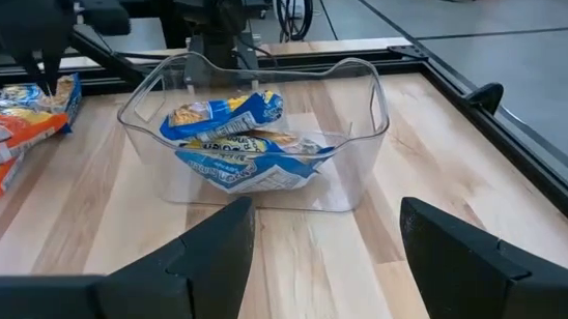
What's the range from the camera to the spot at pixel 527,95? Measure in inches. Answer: 105.3 in.
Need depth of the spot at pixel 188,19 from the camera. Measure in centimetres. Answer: 51.5 cm.
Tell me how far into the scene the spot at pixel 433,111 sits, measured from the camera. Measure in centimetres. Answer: 54.4 cm.
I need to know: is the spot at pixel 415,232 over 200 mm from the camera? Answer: No.
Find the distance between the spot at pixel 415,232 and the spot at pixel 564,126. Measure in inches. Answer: 118.9 in.
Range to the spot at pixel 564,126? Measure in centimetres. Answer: 233.5 cm.
